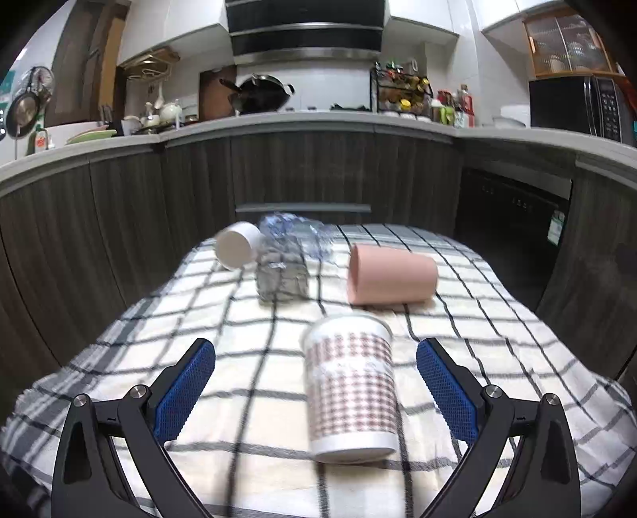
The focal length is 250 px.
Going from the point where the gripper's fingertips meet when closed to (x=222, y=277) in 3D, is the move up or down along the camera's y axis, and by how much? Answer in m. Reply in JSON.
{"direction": "up", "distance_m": 0.025}

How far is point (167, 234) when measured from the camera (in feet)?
3.442

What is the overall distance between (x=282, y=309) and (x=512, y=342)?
28.8 centimetres

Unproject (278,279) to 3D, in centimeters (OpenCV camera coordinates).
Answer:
(-4.4, 1.1, 28.9)

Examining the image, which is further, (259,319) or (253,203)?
(253,203)

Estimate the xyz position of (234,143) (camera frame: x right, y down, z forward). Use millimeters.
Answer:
(-340, -529, 885)

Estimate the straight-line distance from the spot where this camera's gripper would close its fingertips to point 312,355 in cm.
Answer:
3.7

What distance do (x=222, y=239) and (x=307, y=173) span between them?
696mm

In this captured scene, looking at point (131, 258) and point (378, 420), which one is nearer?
point (378, 420)

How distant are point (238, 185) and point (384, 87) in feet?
3.170

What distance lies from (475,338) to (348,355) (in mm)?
185

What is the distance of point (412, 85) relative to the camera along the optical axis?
1000mm

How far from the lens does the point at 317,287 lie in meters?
0.336

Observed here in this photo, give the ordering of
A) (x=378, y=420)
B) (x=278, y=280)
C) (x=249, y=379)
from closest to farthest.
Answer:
(x=378, y=420) < (x=249, y=379) < (x=278, y=280)

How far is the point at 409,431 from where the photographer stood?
0.478ft

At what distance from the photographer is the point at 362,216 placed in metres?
1.026

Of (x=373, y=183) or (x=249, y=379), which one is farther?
(x=373, y=183)

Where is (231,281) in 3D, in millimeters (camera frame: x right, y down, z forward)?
(-125, 16, 346)

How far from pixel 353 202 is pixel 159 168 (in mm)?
922

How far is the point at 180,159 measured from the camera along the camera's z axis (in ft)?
2.982

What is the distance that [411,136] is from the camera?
2.774ft

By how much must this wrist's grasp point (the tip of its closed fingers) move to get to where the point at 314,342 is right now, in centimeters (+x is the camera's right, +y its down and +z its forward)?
(0.0, 1.5, 3.5)

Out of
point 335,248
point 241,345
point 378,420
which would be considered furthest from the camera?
point 335,248

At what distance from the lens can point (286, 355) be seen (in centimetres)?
22.3

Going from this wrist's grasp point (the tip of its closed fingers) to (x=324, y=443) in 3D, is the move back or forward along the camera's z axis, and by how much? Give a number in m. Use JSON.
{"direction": "back", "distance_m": 0.023}

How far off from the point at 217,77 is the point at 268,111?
0.604m

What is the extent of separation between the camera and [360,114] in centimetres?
80.2
